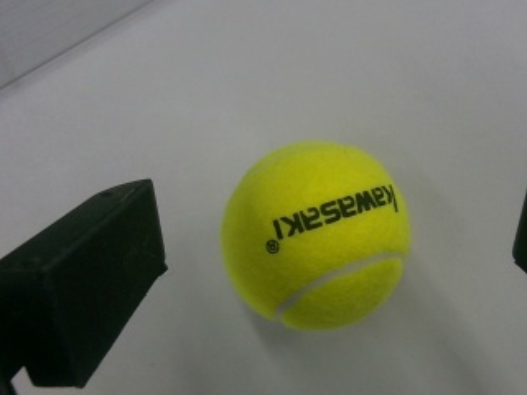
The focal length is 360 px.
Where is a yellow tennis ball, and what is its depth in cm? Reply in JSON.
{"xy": [317, 234], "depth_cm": 10.1}
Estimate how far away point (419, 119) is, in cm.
18.0
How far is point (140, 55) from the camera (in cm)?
20.2
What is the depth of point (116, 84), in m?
0.198
